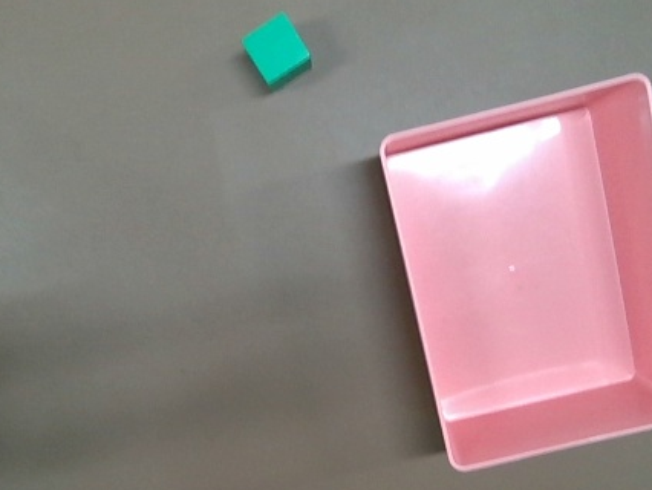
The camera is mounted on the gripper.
A grasp on the green cube at x=274, y=46 requires a jaw opening of about 50 mm.
The estimated depth of the pink bin at x=530, y=205 from the camera is 622 mm.
